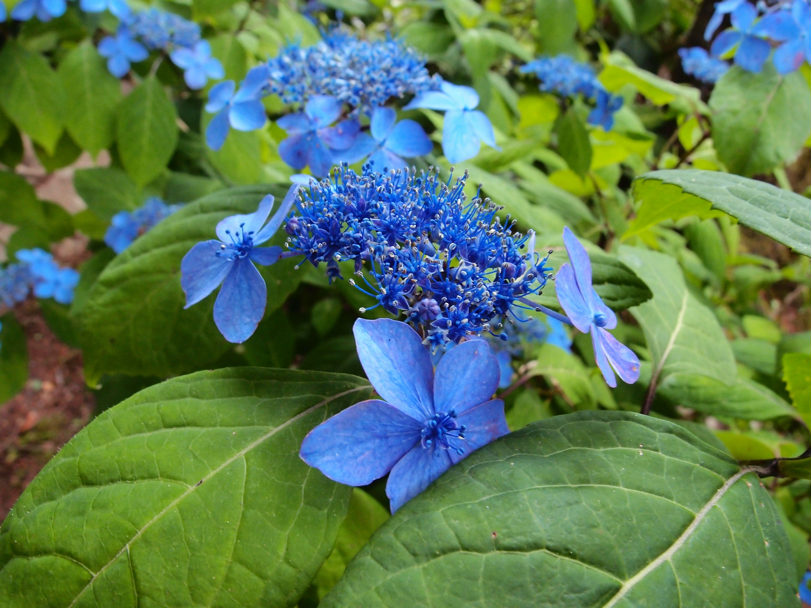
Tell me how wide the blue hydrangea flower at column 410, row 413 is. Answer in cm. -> approximately 3.3 centimeters
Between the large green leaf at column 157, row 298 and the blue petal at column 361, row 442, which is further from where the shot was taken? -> the large green leaf
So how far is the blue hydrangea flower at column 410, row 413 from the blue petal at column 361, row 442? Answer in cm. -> approximately 0.9 centimeters
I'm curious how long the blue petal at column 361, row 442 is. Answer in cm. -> approximately 2.0 centimeters
